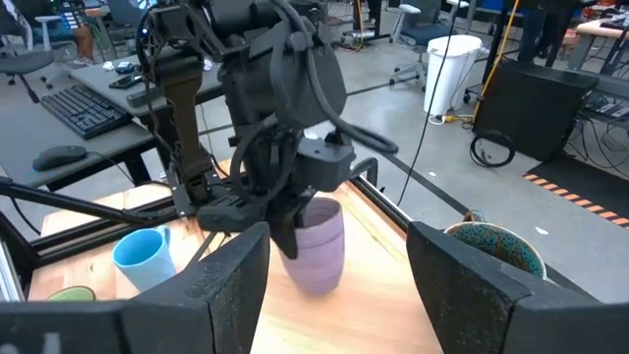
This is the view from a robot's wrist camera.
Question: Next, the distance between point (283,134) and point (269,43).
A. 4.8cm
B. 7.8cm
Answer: B

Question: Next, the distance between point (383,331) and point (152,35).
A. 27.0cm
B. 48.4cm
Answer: B

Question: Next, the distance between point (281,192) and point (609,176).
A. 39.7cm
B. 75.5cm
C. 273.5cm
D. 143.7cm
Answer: C

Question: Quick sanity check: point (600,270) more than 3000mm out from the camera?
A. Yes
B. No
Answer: B

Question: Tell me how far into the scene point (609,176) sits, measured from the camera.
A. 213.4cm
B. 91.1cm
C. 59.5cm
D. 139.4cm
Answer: A

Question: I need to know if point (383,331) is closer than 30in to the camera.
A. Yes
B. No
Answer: A

